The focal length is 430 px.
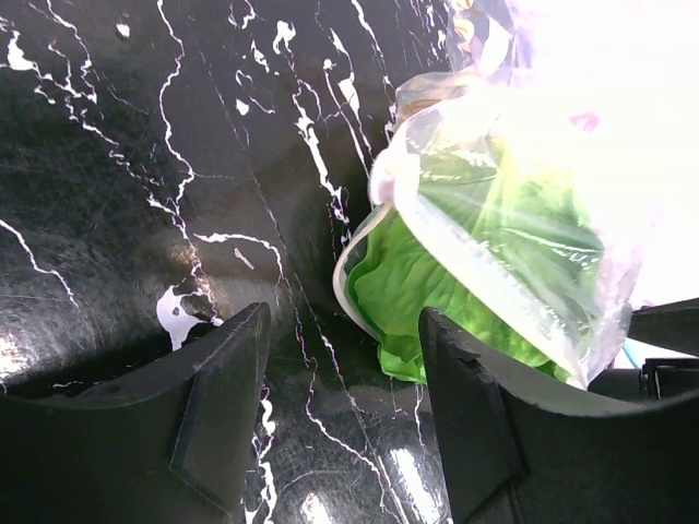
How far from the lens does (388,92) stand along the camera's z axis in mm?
268

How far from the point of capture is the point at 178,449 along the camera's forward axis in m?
0.074

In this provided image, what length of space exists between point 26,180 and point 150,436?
0.310 ft

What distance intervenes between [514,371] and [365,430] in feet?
0.427

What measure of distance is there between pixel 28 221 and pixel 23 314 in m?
0.026

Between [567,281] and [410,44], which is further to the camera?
[410,44]

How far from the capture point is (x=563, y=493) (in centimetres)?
5.7

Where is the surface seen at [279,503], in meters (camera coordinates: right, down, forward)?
(-0.027, 0.090, 0.161)

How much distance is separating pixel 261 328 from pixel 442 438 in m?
0.065

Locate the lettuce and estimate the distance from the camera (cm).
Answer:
(437, 285), 17.8 cm

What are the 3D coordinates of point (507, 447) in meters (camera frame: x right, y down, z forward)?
(0.026, 0.030, 0.070)

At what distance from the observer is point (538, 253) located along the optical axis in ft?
0.564

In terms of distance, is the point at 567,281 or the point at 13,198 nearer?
the point at 13,198

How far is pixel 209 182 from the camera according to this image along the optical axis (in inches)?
6.32

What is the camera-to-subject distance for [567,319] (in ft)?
0.544

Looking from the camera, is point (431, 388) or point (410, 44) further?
point (410, 44)

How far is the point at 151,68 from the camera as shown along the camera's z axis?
15.0cm

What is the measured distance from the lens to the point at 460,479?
9.9 cm
